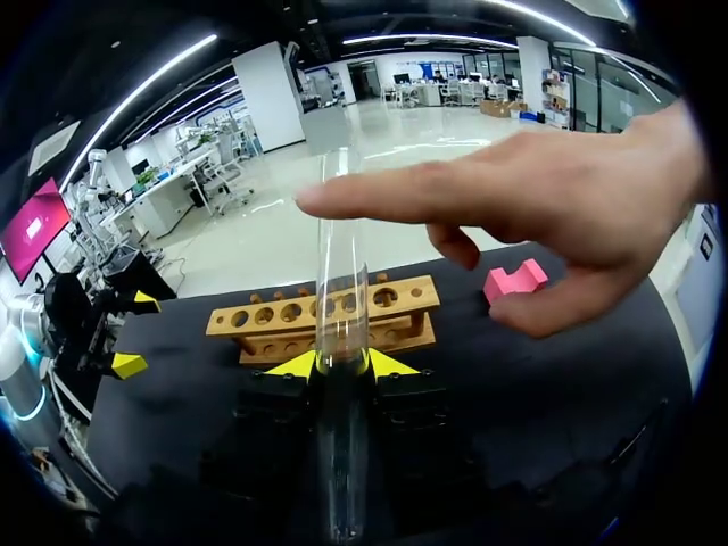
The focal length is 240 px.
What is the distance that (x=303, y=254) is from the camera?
5.798 feet

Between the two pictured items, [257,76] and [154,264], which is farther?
[257,76]

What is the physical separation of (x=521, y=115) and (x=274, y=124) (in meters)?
5.548

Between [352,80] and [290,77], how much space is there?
2.170 metres

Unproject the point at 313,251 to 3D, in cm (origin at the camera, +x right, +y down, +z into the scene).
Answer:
(-26.3, -9.5, 176.4)

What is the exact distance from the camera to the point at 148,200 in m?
2.418

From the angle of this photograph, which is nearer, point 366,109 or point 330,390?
point 330,390

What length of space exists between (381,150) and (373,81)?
373.3 centimetres

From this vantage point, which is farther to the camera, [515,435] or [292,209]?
[292,209]

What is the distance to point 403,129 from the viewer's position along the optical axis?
367.3cm

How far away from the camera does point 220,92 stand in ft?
13.261

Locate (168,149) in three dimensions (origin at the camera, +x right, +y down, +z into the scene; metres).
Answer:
(-4.474, -2.867, 4.208)

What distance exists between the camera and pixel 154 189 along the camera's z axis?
2.419 metres

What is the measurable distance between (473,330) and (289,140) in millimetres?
4971

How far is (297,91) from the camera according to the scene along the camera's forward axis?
3.760 meters

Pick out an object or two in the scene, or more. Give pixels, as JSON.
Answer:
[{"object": "test tube", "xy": [339, 262]}]

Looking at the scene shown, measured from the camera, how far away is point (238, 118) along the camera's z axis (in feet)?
13.828

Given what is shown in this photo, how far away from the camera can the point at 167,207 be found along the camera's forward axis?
9.100 feet
